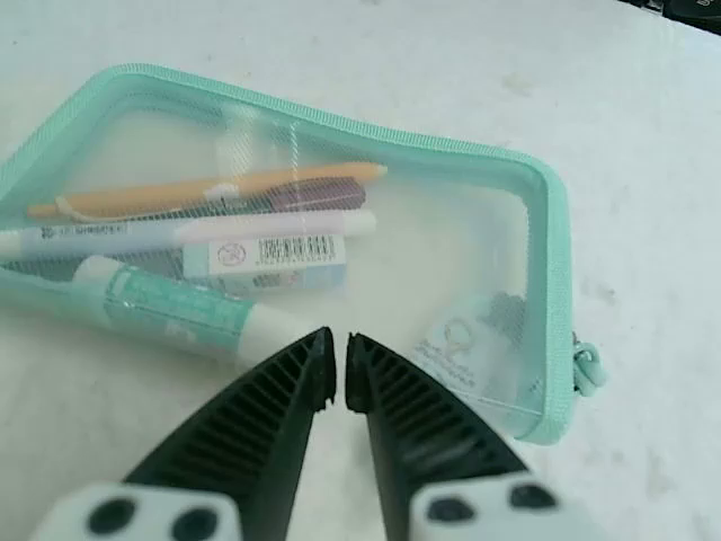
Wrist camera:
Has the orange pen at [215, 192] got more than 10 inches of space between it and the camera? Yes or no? No
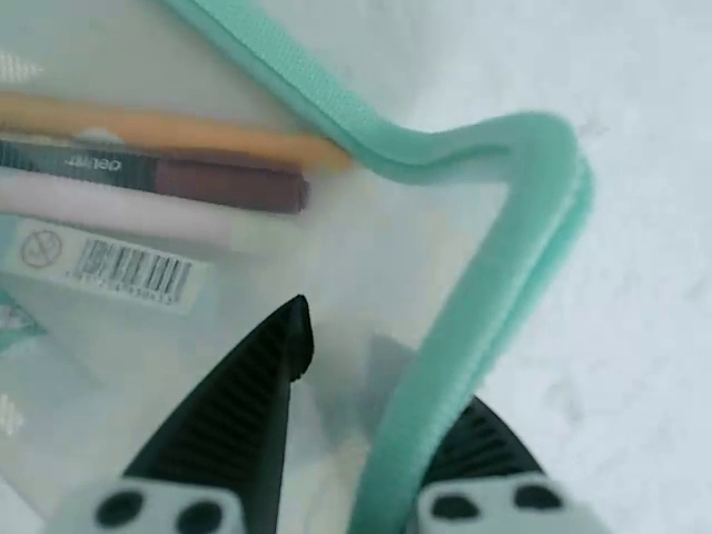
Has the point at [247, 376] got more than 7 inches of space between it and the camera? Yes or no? No
